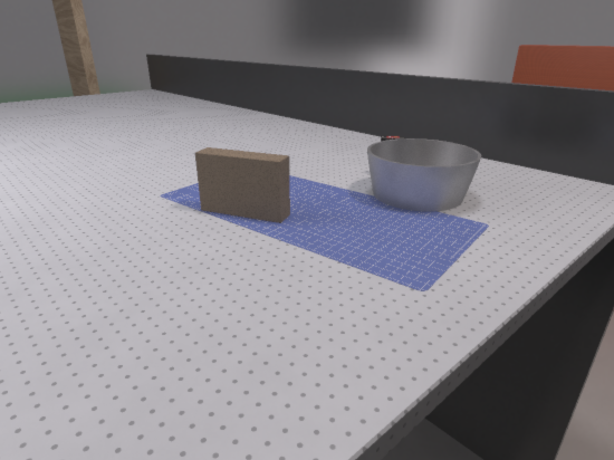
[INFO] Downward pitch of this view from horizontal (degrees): 25 deg
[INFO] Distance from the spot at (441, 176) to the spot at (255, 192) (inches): 10 inches
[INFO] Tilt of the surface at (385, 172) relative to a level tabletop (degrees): 79 deg
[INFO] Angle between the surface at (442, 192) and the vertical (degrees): 12 deg
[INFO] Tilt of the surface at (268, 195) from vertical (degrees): 0 deg
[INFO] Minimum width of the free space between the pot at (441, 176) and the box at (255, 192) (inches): 5 inches
